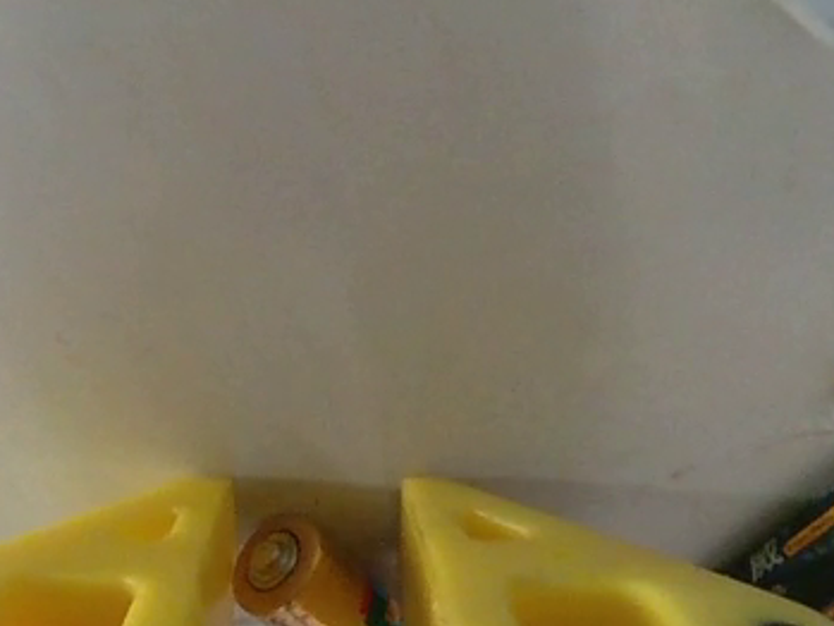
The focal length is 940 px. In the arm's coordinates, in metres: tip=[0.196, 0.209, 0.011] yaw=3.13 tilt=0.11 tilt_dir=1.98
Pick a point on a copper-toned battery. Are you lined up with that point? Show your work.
Copper-toned battery: pixel (292, 581)
Where the gripper would land: (319, 517)
Gap right in the image ≈ -0.003 m
Gap up in the image ≈ -0.001 m
Image right, in the arm's axes = (cos(yaw), sin(yaw)) = (cos(3.13), sin(3.13)) = (-1.000, 0.012)
Image up, in the arm's axes = (-sin(yaw), cos(yaw)) = (-0.012, -1.000)
Move = gap right × image right + gap up × image up = -0.003 × (-1.000, 0.012) + (-0.001) × (-0.012, -1.000) = (0.003, 0.001) m
Target = tip + move = (0.196, 0.209) + (0.003, 0.001) = (0.199, 0.210) m
Distance to move = √(0.003² + 0.001²) = 0.003 m
Lined up (within 0.02 m)? 0.003 < 0.02, so yes
